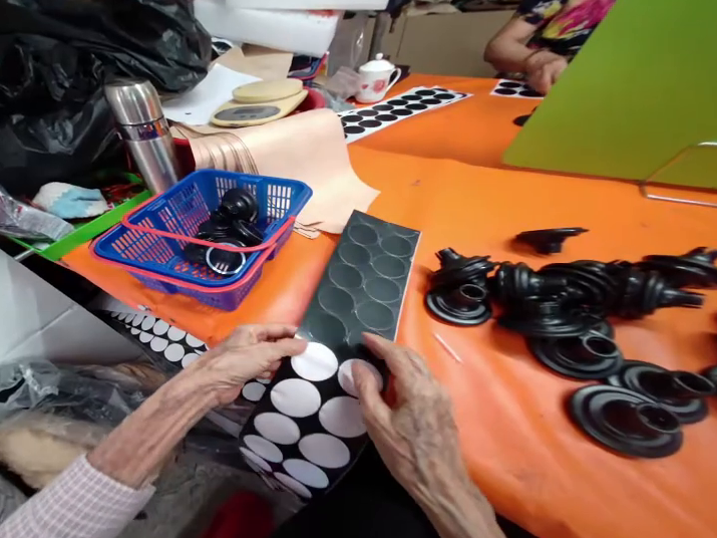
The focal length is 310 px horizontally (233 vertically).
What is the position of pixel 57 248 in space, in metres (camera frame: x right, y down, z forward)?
(-0.398, -0.038, 0.323)

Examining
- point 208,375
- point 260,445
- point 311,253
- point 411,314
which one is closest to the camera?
point 208,375

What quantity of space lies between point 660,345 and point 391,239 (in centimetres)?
28.3

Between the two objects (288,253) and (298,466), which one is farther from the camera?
(288,253)

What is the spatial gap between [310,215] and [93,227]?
0.31 metres

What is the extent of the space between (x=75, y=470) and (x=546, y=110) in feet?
2.33

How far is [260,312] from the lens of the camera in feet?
1.12

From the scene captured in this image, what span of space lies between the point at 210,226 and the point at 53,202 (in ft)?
0.75

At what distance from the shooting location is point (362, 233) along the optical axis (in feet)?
1.37

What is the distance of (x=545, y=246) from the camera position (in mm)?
483

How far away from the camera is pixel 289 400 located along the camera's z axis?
27.8 cm

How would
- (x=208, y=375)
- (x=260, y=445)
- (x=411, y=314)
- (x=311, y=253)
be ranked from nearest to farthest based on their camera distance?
(x=208, y=375) → (x=260, y=445) → (x=411, y=314) → (x=311, y=253)

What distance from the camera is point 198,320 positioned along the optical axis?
316 mm

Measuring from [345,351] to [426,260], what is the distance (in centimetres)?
20.7

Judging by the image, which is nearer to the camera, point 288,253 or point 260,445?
point 260,445

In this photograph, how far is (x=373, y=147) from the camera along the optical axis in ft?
2.18

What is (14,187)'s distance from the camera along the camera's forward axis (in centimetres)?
31.6

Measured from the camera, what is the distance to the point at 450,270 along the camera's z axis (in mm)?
394

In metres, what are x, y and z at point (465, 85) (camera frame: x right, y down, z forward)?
(0.245, -0.603, 0.913)

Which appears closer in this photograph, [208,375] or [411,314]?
[208,375]

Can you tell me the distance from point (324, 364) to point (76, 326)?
24.11 inches

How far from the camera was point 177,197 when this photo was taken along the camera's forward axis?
361mm

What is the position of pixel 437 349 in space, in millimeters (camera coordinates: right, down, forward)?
(73, 107, 357)
